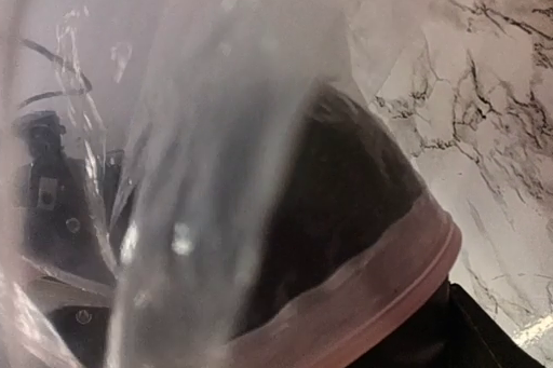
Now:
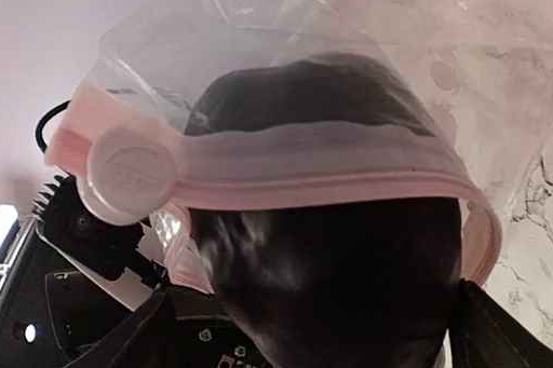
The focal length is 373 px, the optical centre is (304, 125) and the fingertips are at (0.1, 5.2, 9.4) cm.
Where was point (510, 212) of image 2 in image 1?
[433, 135]
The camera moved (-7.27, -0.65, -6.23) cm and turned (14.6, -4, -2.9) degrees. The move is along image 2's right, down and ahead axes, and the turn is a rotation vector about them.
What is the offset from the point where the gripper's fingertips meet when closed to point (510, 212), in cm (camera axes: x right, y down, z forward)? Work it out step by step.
Same point in image 1: (433, 135)
Lens distortion: too large to triangulate
Depth by eye ≈ 25.4 cm
Right of the camera ≈ 16.0 cm
Down from the camera ≈ 6.7 cm
From the fingertips = (right, down, depth) − fingertips = (16.0, 6.7, 25.4) − (0.1, 5.2, 9.4) = (15.9, 1.5, 16.0) cm
Between the fingers? no
